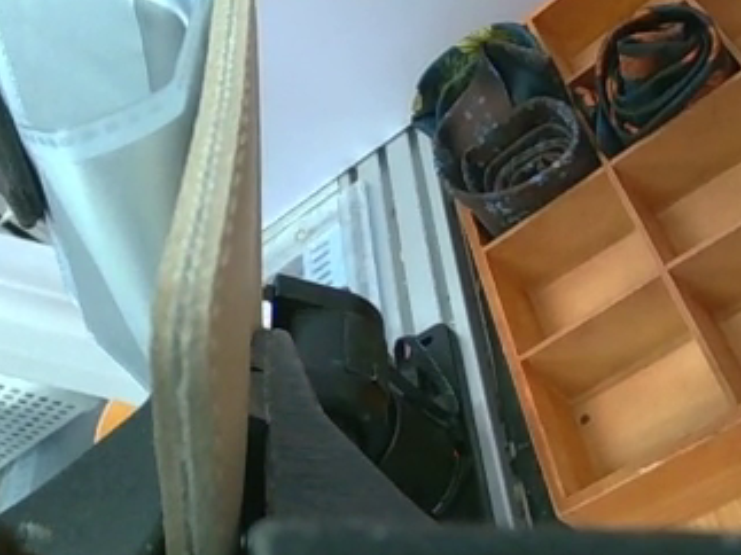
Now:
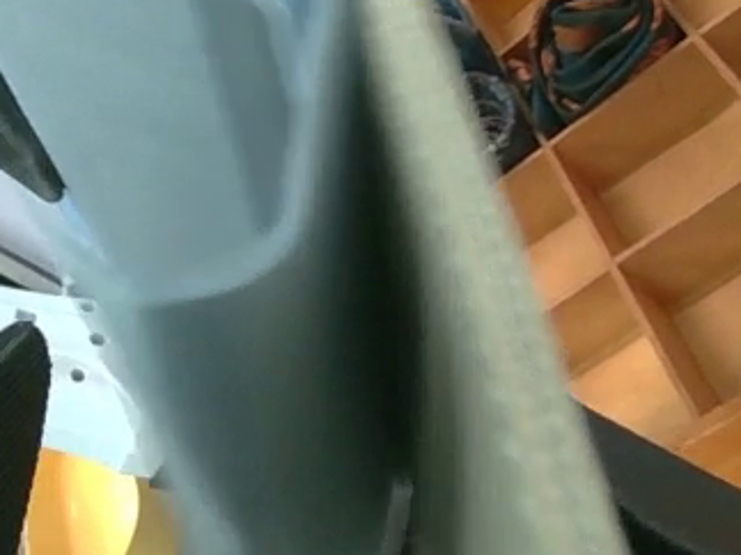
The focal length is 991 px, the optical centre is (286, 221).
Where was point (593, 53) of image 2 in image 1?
[653, 81]
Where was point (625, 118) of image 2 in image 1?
[681, 141]
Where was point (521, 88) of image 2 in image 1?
[586, 112]
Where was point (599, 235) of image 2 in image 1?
[653, 245]
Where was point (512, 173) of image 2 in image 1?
[575, 188]
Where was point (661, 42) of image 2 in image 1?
[718, 73]
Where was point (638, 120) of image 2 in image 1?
[694, 144]
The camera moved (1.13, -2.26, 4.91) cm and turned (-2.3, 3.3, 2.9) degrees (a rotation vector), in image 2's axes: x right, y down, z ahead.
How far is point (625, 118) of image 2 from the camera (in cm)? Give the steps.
Match in image 1: (681, 141)
Lens distortion: small
With the camera's turn undone = (681, 141) rotated by (2.3, -3.3, -2.9) degrees = (612, 85)
Disparity in y = 85 - 118 = -33 px
Pixels from centre = 85 - 221 = -136 px
Depth = (focal length * move down - pixels from centre * move ahead) / disparity = (991 * (-2.26) - (-136) * 4.91) / (-33) = (-2239.66 - (-667.76)) / (-33) = -1571.9 / (-33) = 47.6 cm
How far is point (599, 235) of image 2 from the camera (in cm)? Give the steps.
Match in image 1: (653, 245)
Lens distortion: small
With the camera's turn undone = (653, 245) rotated by (2.3, -3.3, -2.9) degrees = (589, 188)
Disparity in y = 188 - 235 = -47 px
Pixels from centre = 188 - 221 = -33 px
Depth = (focal length * move down - pixels from centre * move ahead) / disparity = (991 * (-2.26) - (-33) * 4.91) / (-47) = (-2239.66 - (-162.03)) / (-47) = -2077.63 / (-47) = 44.2 cm
